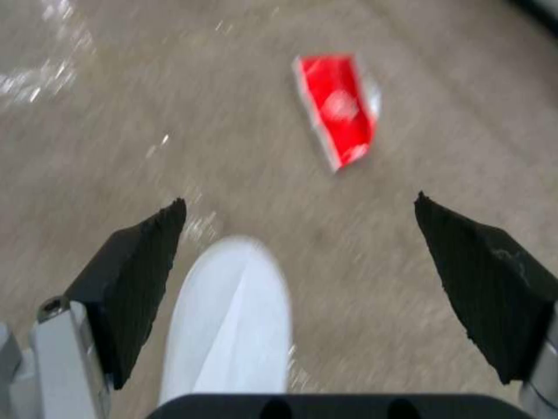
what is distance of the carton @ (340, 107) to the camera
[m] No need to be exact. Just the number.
0.42
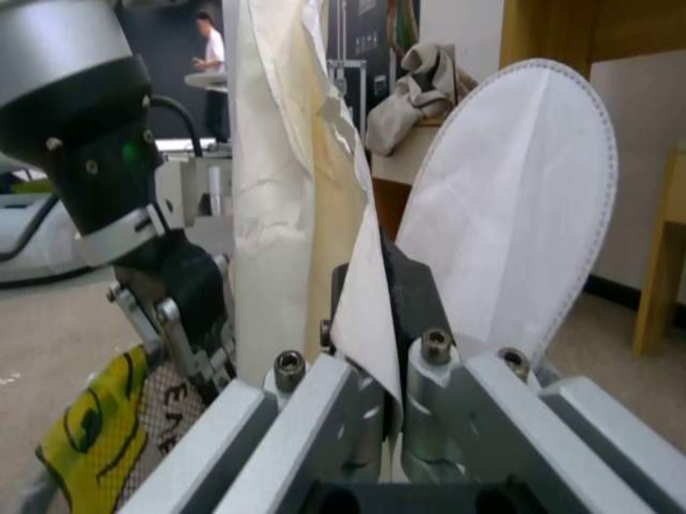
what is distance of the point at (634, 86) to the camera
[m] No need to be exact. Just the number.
1.03
